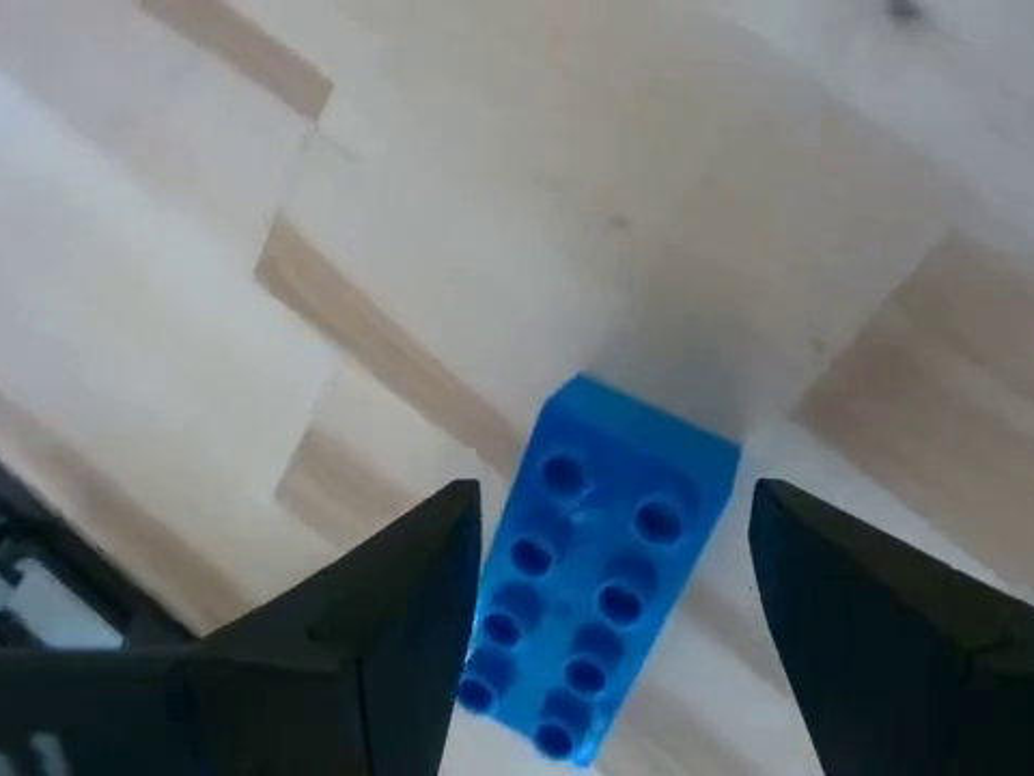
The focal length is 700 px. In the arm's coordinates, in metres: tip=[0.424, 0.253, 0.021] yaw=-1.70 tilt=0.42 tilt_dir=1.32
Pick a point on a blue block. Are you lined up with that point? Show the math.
Blue block: at (623, 477)
Spot straight below the gripper: (624, 505)
Error right in the picture: about -0.001 m
Error up in the picture: about 0.004 m
Picture right, in the arm's axes = (cos(yaw), sin(yaw)) = (cos(-1.70), sin(-1.70)) = (-0.129, -0.992)
Picture up, in the arm's axes = (-sin(yaw), cos(yaw)) = (0.992, -0.129)
Move = error right * picture right + error up * picture up = -0.001 * (-0.129, -0.992) + 0.004 * (0.992, -0.129) = (0.004, 0.000) m
Goal = tip + move = (0.424, 0.253) + (0.004, 0.000) = (0.428, 0.253) m
Length of the move = sqrt(0.004^2 + 0.000^2) = 0.004 m
Lined up (within 0.02 m)? 0.004 < 0.02, so yes
